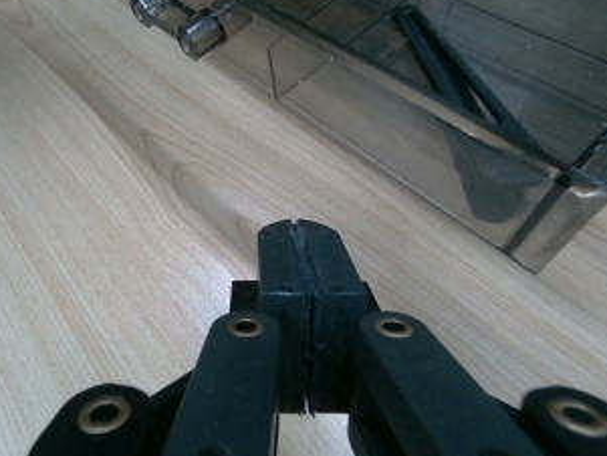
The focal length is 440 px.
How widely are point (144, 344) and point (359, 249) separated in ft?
0.288

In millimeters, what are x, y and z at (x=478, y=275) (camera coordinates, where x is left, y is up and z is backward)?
(-63, -17, -167)

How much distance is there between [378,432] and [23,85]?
260 mm

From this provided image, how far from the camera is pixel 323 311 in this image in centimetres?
7.8

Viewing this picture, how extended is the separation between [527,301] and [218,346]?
132 millimetres

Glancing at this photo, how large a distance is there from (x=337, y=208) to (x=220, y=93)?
0.093 meters

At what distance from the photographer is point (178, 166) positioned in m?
0.197

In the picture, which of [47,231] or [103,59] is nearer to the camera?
[47,231]

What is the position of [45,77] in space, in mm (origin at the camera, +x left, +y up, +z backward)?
(147, 86, -234)

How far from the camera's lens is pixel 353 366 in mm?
74

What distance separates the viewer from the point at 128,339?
15.2 cm

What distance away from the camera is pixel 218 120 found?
0.213 meters

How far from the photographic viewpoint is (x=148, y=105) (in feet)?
0.720

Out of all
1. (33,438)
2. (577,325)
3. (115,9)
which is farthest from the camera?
(115,9)

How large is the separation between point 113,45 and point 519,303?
0.247 m

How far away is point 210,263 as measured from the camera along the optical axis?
0.169m

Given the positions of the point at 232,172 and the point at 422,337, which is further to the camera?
the point at 232,172

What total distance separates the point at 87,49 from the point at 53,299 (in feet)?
0.534

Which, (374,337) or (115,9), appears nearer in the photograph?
(374,337)

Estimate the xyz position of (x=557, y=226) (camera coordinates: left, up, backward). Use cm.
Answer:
(-4.5, 0.0, -8.2)

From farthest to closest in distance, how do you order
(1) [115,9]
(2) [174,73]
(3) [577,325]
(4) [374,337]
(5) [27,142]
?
(1) [115,9] → (2) [174,73] → (5) [27,142] → (3) [577,325] → (4) [374,337]

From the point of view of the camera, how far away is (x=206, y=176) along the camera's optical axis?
0.635 feet

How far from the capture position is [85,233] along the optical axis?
0.581 ft
